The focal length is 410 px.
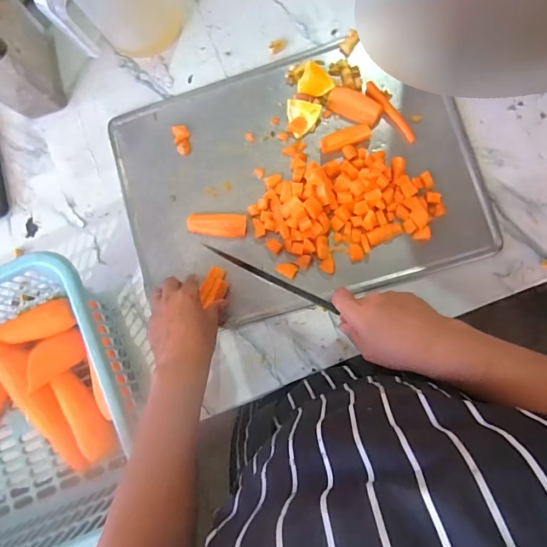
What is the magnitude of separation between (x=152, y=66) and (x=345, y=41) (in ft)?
0.881

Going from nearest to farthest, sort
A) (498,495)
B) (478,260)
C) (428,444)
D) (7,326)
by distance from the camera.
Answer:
(498,495)
(428,444)
(478,260)
(7,326)

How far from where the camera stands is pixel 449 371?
0.351 metres

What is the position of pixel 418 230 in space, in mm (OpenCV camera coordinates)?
(178, -53, 507)

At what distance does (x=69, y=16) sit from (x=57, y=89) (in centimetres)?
14.7

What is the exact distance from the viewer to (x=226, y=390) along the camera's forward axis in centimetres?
53.6

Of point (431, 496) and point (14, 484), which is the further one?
point (14, 484)

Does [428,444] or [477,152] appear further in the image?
[477,152]

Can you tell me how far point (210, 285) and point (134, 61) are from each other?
1.099 ft

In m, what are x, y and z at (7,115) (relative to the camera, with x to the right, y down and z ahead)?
(-0.398, -0.236, 0.617)

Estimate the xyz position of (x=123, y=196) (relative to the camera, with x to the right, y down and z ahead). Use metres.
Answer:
(-0.210, -0.108, 0.577)

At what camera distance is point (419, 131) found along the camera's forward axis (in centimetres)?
52.7

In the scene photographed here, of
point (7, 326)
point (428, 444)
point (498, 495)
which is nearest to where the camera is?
point (498, 495)

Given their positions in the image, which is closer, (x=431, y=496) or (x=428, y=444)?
(x=431, y=496)

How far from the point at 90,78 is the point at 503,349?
0.619 metres

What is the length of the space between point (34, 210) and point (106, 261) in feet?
0.453

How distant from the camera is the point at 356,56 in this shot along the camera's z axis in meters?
0.543

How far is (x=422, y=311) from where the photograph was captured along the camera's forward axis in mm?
397

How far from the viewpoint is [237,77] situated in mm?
569

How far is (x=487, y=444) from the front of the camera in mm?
199

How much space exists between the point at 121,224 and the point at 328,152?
0.987 ft

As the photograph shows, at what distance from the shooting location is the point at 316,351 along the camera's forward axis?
0.526 metres

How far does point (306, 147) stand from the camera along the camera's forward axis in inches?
21.47
